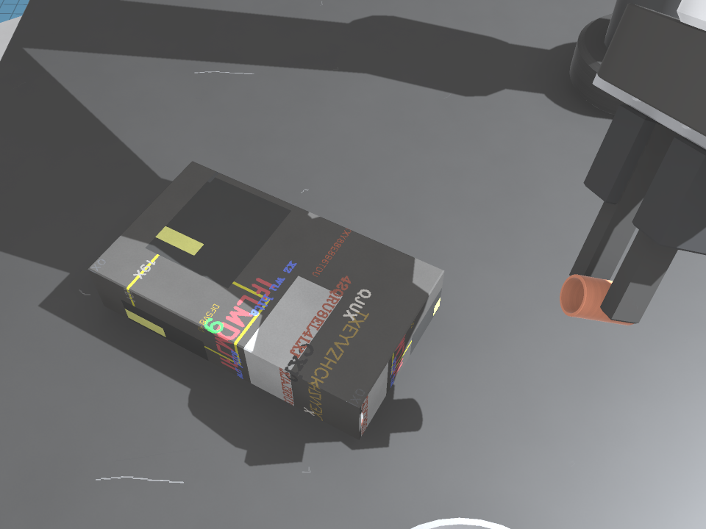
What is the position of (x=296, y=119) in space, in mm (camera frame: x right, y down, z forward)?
(-41, -106, 571)

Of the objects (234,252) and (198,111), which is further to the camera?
(198,111)

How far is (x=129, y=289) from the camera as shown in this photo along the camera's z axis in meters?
0.431

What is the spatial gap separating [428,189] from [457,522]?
0.239 metres

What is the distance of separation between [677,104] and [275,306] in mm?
226

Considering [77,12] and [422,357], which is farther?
[77,12]

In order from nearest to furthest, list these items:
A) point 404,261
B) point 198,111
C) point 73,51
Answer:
point 404,261 → point 198,111 → point 73,51

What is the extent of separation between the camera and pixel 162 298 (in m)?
0.427

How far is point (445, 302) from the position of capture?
472 mm

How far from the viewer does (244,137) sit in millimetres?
559

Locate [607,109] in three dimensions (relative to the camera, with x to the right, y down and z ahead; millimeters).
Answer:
(185, -113, 568)

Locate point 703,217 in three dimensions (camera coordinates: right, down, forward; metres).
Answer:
(0.133, -0.018, 0.296)

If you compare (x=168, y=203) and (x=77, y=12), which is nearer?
(x=168, y=203)

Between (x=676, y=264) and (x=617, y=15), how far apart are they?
0.183 metres

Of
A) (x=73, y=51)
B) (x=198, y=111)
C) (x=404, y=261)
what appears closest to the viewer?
(x=404, y=261)

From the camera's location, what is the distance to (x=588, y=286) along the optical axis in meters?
0.331

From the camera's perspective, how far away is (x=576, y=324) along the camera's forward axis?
462 mm

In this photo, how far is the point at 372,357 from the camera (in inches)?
15.91

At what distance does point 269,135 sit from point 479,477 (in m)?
0.285

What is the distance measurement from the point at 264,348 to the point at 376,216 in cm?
14.4

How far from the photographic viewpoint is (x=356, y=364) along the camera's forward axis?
0.402m

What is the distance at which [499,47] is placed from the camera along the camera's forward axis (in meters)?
0.621
